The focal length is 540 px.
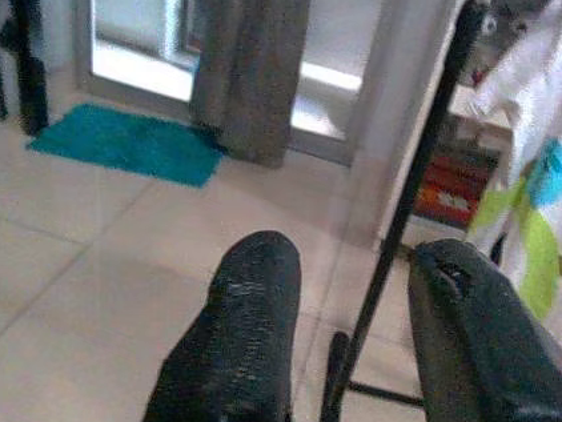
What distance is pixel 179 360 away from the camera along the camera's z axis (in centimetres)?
6.7

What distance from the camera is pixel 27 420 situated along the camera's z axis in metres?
0.869

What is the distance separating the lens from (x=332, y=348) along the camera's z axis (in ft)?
3.527

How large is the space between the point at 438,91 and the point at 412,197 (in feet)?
0.474

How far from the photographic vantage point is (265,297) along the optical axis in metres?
0.077

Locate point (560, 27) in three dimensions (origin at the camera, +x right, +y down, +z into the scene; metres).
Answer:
(0.337, -0.222, 0.636)

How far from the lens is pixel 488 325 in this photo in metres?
0.067

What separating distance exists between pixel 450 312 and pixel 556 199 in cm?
68.8

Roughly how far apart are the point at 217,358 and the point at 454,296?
0.110 ft

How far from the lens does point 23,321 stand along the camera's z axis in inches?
39.93

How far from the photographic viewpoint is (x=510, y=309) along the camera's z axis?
70 mm

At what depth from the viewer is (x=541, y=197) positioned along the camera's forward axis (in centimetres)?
68.4

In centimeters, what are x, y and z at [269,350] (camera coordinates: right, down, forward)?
(-0.1, 1.7, 6.7)

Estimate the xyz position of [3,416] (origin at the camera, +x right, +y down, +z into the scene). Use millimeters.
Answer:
(-439, 326, 870)

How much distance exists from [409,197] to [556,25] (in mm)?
272

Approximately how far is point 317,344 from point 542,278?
19.74 inches

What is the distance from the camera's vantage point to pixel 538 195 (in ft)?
2.254

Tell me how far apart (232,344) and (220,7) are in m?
1.393
